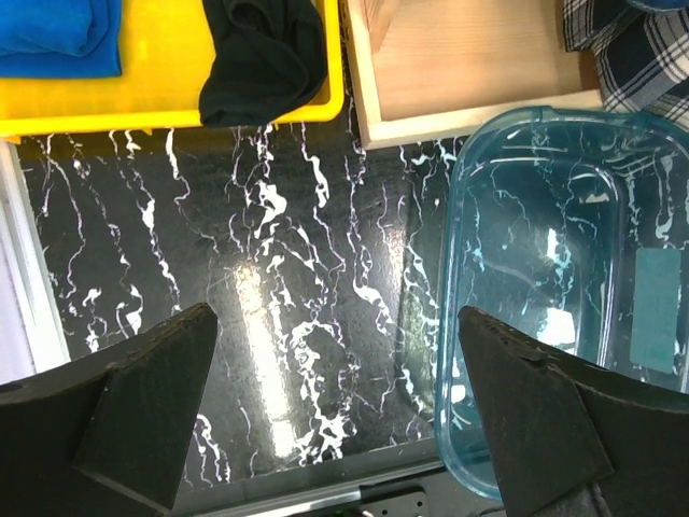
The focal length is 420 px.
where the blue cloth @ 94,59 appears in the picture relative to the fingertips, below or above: above
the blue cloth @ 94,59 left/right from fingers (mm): 235 to the left
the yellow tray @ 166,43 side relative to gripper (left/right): left
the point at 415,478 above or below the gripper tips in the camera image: below
